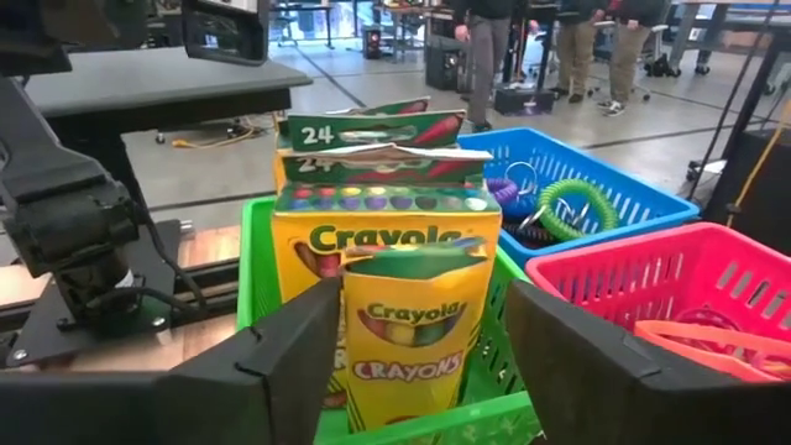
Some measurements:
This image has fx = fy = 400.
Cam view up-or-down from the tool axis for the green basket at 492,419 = down
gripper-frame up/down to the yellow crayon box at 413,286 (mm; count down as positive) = -6
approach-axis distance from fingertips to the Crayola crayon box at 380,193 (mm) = 30
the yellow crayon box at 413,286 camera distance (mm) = 102
